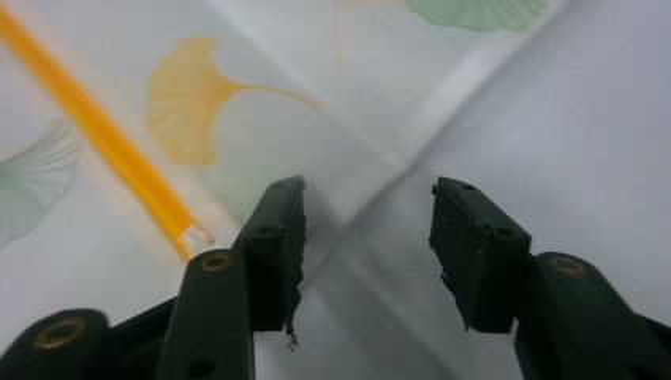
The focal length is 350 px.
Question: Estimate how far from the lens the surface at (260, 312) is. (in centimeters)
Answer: 7.3

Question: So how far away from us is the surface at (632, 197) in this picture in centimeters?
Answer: 12.5

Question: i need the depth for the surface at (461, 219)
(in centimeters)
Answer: 8.2

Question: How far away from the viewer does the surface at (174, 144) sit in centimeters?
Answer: 13.5

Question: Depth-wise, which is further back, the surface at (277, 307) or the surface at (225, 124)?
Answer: surface at (225, 124)

